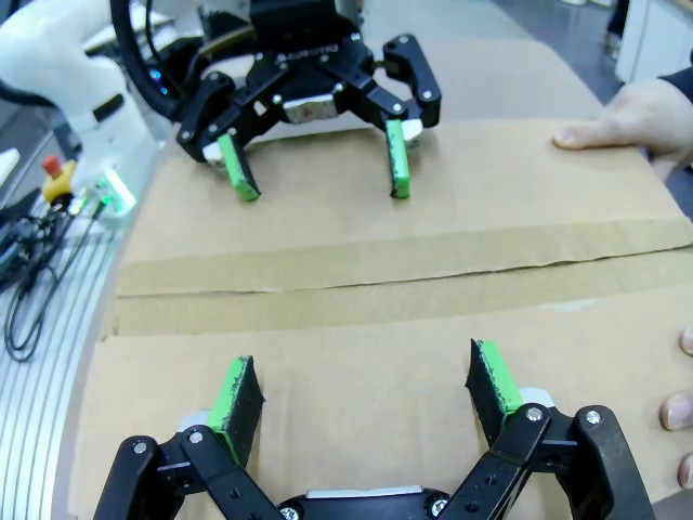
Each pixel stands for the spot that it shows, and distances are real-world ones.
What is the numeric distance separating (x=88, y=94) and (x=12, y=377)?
0.43m

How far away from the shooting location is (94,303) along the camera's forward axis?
502 millimetres

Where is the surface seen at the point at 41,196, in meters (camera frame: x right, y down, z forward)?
(-0.641, -0.150, 0.645)

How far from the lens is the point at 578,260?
175mm

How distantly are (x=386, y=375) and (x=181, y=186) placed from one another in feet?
0.59

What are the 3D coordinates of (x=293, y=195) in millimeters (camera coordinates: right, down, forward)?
(-31, -42, 225)

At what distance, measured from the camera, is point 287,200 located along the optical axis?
0.732ft

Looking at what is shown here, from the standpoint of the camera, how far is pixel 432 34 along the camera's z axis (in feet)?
7.94

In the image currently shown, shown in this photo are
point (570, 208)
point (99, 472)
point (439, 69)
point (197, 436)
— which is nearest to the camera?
point (197, 436)

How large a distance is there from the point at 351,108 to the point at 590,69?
271.9 centimetres

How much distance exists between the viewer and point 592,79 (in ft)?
6.43

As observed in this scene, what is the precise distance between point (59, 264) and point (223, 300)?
1.841 feet

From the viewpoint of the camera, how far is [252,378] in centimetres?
14.0

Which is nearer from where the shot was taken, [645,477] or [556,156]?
[645,477]

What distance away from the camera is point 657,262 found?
0.17 m

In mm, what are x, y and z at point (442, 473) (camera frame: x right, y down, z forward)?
(35, 75, 127)

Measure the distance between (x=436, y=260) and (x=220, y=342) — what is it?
4.29 inches

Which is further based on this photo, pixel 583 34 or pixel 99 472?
pixel 583 34

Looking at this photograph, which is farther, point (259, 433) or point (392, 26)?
point (392, 26)

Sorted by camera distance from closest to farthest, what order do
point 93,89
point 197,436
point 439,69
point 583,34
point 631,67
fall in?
point 197,436, point 93,89, point 439,69, point 631,67, point 583,34

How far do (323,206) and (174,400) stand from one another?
0.417ft

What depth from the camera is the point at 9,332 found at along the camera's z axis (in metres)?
0.47

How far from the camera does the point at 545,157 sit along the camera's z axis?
0.22 m
